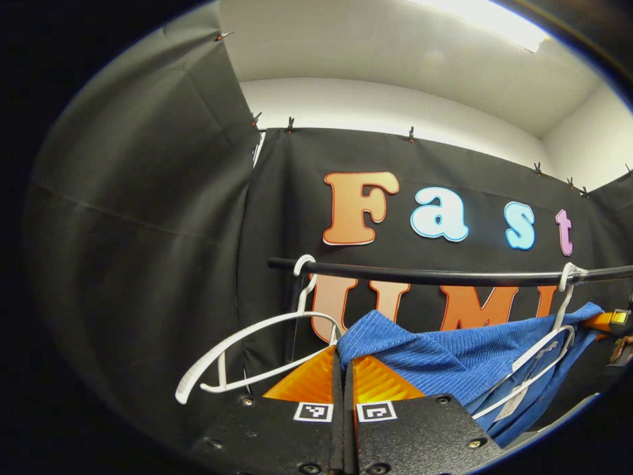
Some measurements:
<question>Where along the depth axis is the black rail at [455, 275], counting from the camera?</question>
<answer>Approximately 19 cm.</answer>
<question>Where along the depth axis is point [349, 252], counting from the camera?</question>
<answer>Approximately 70 cm.</answer>
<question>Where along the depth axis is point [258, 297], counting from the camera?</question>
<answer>Approximately 73 cm.</answer>
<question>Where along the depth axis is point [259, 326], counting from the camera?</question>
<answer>Approximately 21 cm.</answer>
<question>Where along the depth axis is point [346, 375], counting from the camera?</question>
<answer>Approximately 9 cm.</answer>
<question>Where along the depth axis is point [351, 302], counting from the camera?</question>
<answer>Approximately 66 cm.</answer>
